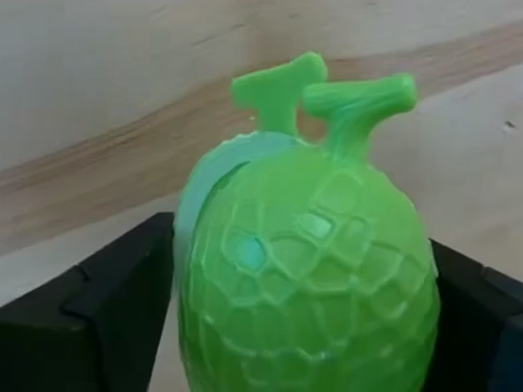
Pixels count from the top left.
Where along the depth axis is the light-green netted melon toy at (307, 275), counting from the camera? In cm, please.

6.3 cm

